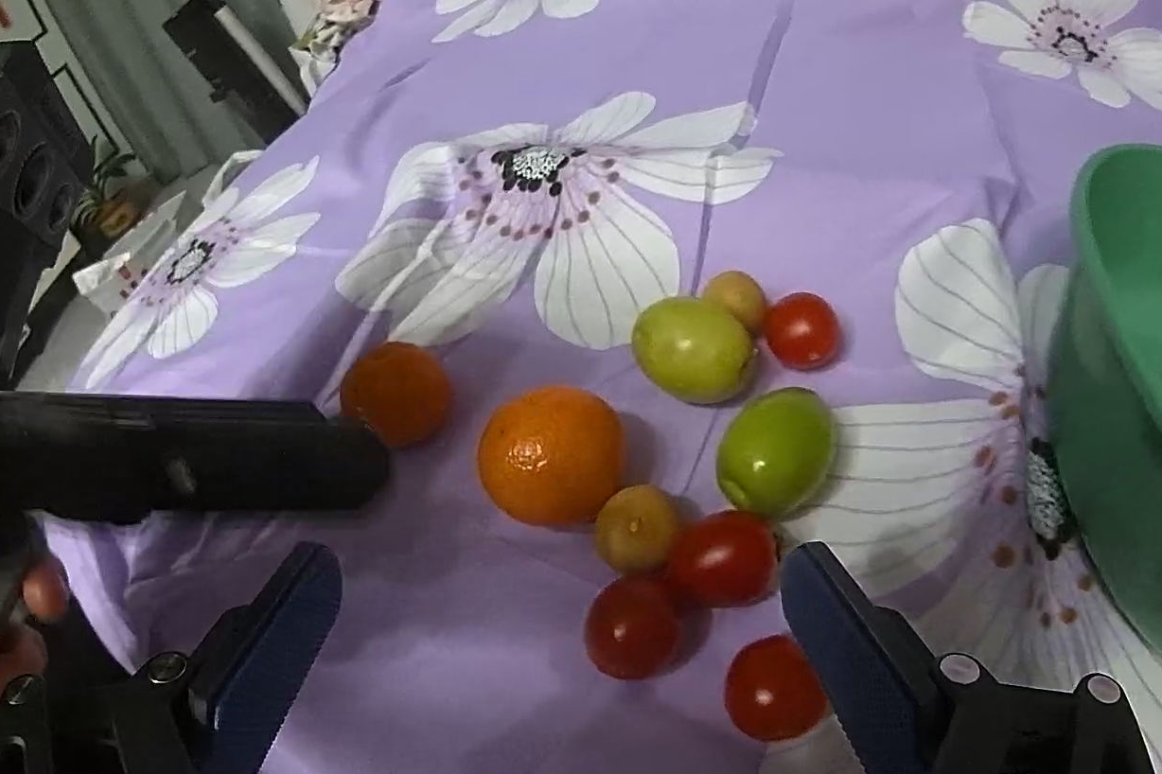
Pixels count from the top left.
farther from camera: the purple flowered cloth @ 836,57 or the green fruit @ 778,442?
the purple flowered cloth
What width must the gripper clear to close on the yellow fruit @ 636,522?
26 millimeters
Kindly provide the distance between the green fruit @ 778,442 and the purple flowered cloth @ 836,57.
357 millimeters
